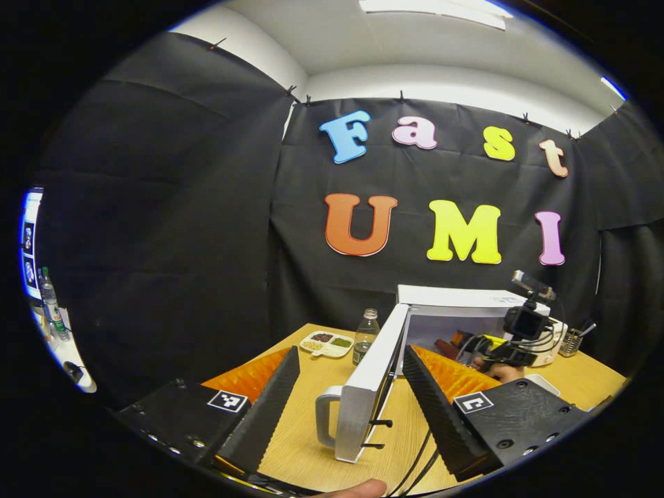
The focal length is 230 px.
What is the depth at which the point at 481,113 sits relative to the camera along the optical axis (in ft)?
2.635

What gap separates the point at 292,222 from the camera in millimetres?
957

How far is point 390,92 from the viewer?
1.045 meters

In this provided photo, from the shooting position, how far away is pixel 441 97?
925mm

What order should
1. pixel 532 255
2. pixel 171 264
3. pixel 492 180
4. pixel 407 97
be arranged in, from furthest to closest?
pixel 407 97 → pixel 492 180 → pixel 532 255 → pixel 171 264

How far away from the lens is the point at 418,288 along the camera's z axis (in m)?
0.628

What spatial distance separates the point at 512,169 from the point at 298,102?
1238 mm

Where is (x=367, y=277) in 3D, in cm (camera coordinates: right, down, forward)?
(14.4, 13.0, 88.5)

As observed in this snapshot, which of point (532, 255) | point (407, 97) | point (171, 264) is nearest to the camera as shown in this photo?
point (171, 264)

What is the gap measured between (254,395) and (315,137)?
3.836 ft

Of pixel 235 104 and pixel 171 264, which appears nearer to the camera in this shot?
pixel 171 264

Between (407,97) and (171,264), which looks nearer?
(171,264)

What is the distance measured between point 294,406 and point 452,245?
0.853m

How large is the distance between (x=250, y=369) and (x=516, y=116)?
1.611 meters

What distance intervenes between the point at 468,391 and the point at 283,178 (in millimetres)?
1066

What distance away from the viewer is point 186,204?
630mm

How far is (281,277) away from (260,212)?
1.091 feet

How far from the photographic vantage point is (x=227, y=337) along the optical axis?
76.3 centimetres

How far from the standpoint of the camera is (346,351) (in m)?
0.606

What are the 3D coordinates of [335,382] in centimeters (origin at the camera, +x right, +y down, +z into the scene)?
(-0.3, 36.0, 43.7)

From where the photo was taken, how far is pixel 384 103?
3.132 ft

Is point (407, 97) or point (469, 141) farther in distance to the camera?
point (407, 97)

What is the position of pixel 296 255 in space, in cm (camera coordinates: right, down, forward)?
(-15.4, 3.2, 94.4)
